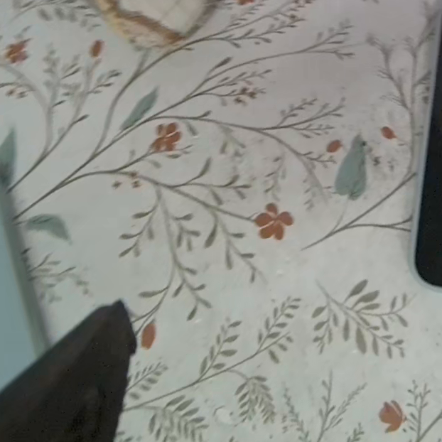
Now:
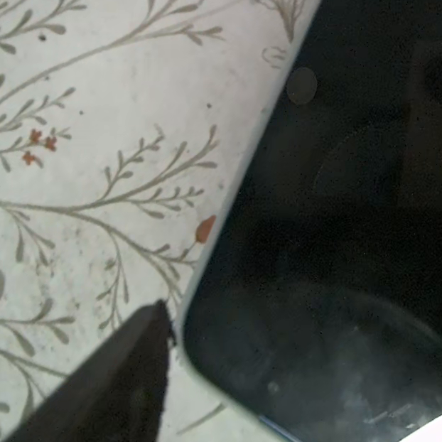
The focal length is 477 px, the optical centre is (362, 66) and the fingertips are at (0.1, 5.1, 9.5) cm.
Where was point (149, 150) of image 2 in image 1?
[308, 104]
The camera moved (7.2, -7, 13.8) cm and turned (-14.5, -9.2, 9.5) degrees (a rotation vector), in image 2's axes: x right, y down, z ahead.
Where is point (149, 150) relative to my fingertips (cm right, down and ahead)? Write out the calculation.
In image 1: (308, 104)
Lens distortion: small
Without the rotation = (308, 104) rotated by (14.5, 9.2, -9.5) degrees = (382, -15)
Parallax in x = 382 − 149 = 233 px
Pixels from centre = 382 − 362 = 20 px
Depth = (focal length × move right − pixels from centre × move ahead) / parallax = (477 × 7.2 − 20 × 13.8) / 233 = (3434.4 − 276) / 233 = 3158.4 / 233 = 13.6 cm
Right of the camera ≈ -6.0 cm
Down from the camera ≈ 2.2 cm
From the fingertips = (right, down, depth) − fingertips = (-6.0, 2.2, 13.6) − (0.1, 5.1, 9.5) = (-6.1, -2.9, 4.1) cm
If I closed now, would that point be between the fingertips? no
